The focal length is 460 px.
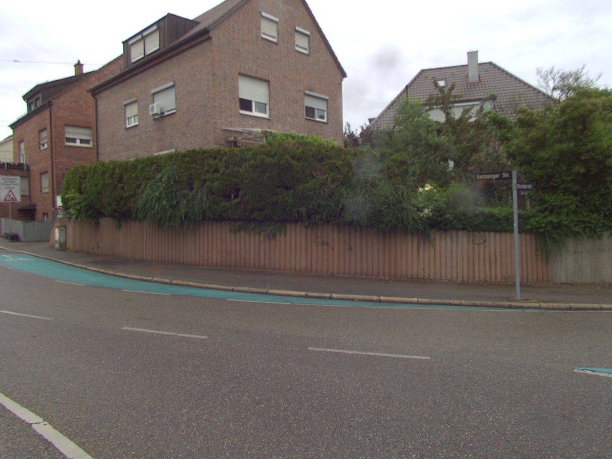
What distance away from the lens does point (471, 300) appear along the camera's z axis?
34.6 feet

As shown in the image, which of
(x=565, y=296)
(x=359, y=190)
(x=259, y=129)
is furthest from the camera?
(x=259, y=129)

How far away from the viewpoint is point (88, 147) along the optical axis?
97.9ft

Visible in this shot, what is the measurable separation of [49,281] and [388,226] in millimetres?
10107

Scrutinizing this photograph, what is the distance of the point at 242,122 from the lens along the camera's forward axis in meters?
18.8

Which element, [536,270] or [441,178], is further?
[441,178]

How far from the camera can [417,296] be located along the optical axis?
10801mm

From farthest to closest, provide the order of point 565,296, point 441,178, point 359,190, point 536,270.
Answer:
point 441,178 → point 536,270 → point 359,190 → point 565,296

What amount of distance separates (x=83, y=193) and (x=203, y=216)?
22.0ft

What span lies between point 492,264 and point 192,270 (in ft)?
31.6

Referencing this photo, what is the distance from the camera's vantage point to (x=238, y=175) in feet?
48.1

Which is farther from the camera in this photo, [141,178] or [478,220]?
[141,178]

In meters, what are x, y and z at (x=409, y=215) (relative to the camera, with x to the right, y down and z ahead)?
(3.13, -0.42, 14.18)

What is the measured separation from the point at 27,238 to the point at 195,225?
17372 millimetres

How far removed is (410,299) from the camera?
34.5ft

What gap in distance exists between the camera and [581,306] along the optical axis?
10.4m

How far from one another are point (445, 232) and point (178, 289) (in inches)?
325

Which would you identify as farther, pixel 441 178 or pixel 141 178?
pixel 441 178

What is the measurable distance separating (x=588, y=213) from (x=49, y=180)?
29314 millimetres

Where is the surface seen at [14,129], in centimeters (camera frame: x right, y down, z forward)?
(-2291, -762, 3416)

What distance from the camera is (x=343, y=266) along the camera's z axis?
47.9ft

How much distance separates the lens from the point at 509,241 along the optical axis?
14.7 metres

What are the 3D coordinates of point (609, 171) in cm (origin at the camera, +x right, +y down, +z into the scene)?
(893, -167, 1409)
